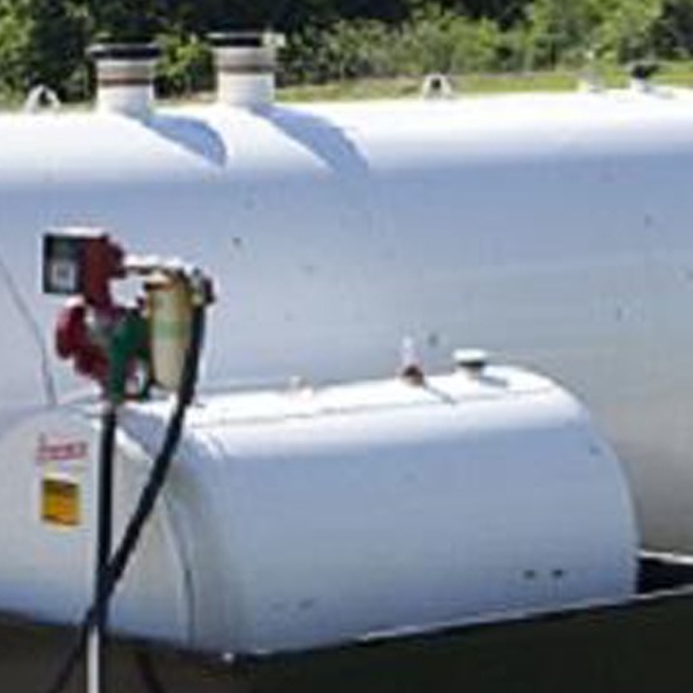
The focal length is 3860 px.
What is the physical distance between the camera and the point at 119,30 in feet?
245

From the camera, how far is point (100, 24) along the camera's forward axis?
73304 mm

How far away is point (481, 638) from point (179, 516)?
2.31 ft

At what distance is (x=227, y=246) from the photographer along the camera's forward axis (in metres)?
9.38

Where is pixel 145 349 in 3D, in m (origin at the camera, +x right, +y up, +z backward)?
(-0.43, -0.01, -8.31)

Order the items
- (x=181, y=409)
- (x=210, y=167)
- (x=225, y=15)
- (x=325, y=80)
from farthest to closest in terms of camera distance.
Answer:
(x=225, y=15) > (x=325, y=80) > (x=210, y=167) > (x=181, y=409)

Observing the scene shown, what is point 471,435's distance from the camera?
8.58 meters

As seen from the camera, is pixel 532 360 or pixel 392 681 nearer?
pixel 392 681

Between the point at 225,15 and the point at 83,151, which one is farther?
the point at 225,15

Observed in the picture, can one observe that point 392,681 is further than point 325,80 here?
No

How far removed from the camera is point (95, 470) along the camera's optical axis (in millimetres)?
8288

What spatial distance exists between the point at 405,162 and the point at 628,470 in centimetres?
105

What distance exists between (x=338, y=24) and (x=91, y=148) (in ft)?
206

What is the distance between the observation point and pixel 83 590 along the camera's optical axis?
8350 millimetres

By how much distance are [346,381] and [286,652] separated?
1687 mm

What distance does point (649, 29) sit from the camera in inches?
3148

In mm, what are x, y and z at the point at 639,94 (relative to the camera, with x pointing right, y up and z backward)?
(832, 715, -10979)

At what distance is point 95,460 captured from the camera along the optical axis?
8280 mm

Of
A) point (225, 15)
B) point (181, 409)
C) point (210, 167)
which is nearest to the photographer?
point (181, 409)

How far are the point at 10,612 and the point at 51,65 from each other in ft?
212

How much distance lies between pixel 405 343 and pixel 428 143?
1072 mm

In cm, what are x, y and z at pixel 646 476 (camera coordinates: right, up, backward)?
(80, -35, -1037)

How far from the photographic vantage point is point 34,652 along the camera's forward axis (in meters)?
8.40
